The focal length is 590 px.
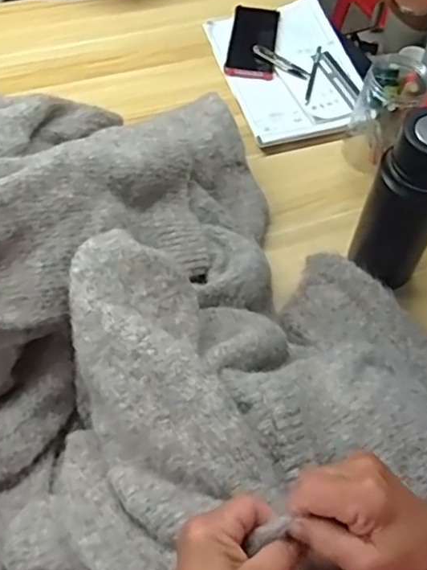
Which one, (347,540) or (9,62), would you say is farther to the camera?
(9,62)

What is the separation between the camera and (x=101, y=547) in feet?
1.556

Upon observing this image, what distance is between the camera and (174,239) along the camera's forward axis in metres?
0.651

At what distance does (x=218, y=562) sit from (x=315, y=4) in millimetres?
875

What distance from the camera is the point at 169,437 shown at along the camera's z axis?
1.540 feet

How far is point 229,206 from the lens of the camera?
728mm

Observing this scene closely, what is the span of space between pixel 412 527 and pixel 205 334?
27.4 cm

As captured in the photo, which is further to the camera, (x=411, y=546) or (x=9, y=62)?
(x=9, y=62)

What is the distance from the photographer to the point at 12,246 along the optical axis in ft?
1.791

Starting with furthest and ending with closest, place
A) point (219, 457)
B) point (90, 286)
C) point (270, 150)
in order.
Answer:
point (270, 150)
point (90, 286)
point (219, 457)

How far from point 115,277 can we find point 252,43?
21.99 inches

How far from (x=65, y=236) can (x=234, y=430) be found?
0.252 m

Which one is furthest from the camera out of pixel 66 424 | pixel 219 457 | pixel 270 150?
pixel 270 150

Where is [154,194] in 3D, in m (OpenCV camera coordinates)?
(-0.065, -0.101, 0.657)

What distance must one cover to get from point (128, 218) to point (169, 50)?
0.432m

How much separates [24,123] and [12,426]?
31.8cm

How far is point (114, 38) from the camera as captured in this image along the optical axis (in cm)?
95.3

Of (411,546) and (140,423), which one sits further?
(140,423)

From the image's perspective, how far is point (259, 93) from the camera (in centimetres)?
87.7

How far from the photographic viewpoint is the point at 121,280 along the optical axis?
20.97 inches

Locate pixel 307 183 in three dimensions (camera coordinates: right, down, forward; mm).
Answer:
(131, -142, 812)

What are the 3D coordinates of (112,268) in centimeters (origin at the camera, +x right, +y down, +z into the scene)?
(-8.8, -1.6, 53.2)

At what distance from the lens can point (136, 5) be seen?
97.3cm
